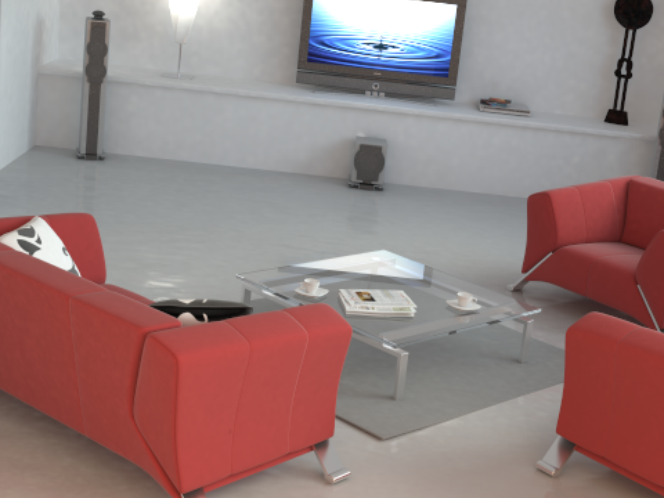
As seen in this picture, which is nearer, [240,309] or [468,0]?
[240,309]

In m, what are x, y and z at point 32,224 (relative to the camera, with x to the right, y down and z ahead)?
(-1.29, -0.11, 5.38)

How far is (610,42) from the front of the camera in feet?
34.2

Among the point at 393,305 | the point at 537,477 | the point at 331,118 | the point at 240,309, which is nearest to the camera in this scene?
the point at 240,309

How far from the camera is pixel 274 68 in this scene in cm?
1059

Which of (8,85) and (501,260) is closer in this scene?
(501,260)

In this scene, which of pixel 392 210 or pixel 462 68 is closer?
pixel 392 210

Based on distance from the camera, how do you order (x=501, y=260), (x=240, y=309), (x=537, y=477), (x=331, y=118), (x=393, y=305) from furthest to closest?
(x=331, y=118)
(x=501, y=260)
(x=393, y=305)
(x=537, y=477)
(x=240, y=309)

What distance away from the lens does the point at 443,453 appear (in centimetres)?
524

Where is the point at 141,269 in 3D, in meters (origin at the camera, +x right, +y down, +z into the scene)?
(-1.12, 0.12, 7.29)

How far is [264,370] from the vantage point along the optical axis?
4.49 meters

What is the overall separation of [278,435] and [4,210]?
13.5ft

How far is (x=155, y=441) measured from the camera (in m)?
4.37

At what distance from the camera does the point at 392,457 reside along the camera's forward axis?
5148mm

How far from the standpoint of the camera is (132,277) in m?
7.12

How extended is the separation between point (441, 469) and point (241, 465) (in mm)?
943

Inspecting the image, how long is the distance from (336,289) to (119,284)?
1390mm

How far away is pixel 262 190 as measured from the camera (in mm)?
9513

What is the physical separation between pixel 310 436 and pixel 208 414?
0.62 m

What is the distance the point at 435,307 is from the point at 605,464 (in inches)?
56.4

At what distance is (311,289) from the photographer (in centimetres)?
616

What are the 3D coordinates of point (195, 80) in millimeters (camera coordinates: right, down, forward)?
(-1129, -1398, 10218)

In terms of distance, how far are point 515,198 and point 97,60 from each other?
3.56m
